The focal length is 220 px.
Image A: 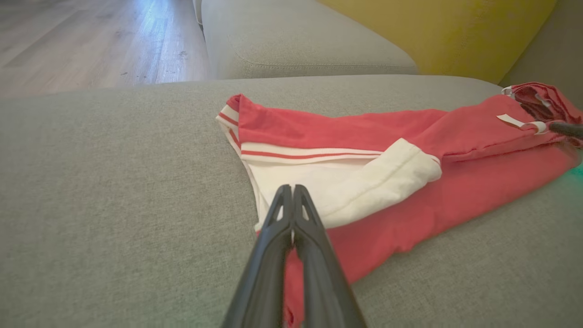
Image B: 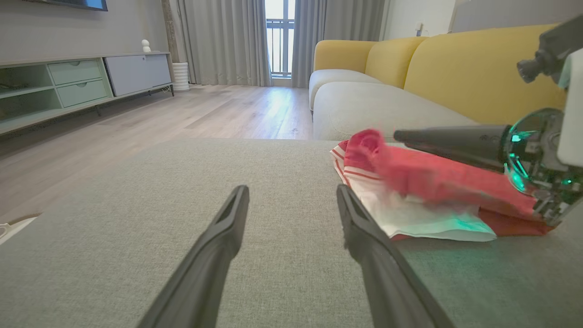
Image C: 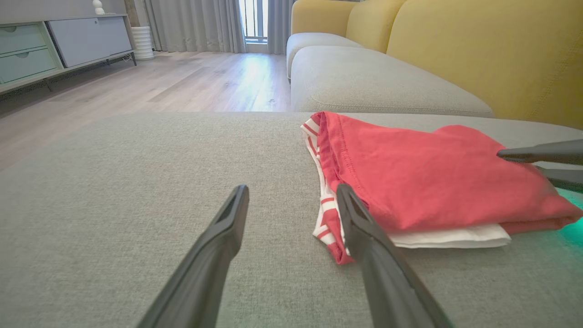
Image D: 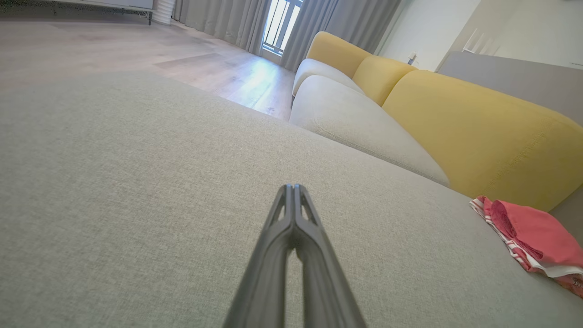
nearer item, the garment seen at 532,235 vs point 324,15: The garment seen at 532,235.
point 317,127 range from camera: 68.0 centimetres.
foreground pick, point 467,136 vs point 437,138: Point 467,136.
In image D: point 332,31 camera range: 321.2 centimetres.
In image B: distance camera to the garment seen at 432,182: 24.3 centimetres.
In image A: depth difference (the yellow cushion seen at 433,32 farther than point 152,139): 43.0 centimetres.
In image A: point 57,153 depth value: 17.8 centimetres.
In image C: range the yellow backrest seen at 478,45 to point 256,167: 92.0 centimetres.
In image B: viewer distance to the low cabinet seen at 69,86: 147.7 centimetres.
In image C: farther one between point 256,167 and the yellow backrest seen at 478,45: The yellow backrest seen at 478,45.
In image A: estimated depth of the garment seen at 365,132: 21.0 centimetres.
